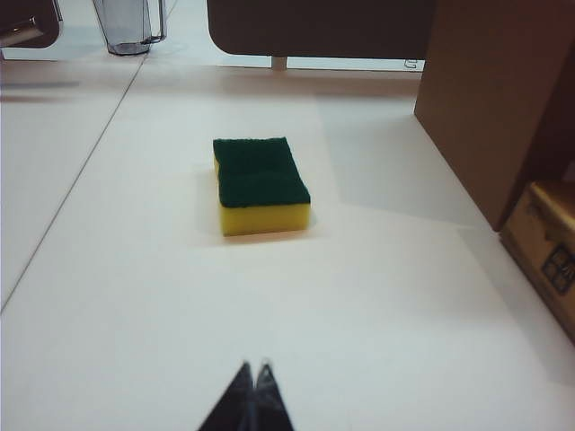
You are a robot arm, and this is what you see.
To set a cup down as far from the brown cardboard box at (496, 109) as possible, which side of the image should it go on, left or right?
left

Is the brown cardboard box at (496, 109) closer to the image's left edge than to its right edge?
no

